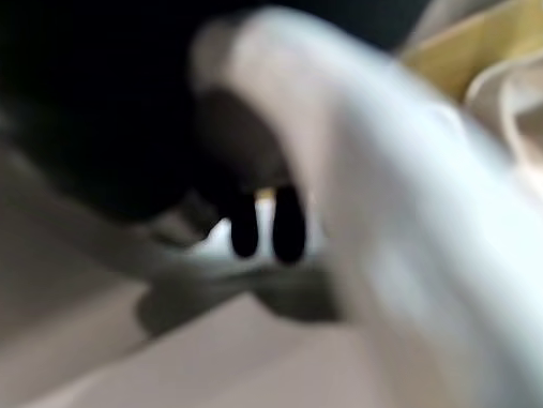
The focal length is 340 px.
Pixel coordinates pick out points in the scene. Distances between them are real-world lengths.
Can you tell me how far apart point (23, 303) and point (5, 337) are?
0.035ft

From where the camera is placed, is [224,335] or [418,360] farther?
[224,335]

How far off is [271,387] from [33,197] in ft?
0.36

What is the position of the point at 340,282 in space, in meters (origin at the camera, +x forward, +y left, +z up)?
(0.061, -0.012, -0.014)

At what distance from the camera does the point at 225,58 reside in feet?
0.20

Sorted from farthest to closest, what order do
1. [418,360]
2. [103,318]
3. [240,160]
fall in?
[103,318] → [240,160] → [418,360]

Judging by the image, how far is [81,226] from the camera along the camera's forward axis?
12.4 centimetres

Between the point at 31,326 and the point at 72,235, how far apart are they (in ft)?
0.11

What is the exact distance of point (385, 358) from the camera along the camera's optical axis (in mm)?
56

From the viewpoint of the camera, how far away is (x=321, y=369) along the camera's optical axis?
92 millimetres

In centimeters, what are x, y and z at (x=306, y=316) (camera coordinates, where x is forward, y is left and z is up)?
(10.2, -1.1, -3.4)

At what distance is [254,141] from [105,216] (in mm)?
39

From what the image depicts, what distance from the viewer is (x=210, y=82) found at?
0.211 feet

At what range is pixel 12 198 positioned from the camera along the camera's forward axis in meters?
0.13

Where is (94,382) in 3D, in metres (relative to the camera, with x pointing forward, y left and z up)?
(0.095, 0.050, -0.051)

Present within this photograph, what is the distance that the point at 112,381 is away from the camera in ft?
0.31

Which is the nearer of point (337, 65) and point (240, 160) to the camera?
point (337, 65)

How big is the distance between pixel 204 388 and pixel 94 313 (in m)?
0.04

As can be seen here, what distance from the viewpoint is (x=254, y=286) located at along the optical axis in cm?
10.9

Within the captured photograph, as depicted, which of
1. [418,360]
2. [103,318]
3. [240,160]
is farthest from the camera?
[103,318]

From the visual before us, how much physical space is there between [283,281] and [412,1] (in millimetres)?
81

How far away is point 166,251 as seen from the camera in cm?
11.9

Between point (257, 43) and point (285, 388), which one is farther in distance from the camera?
point (285, 388)
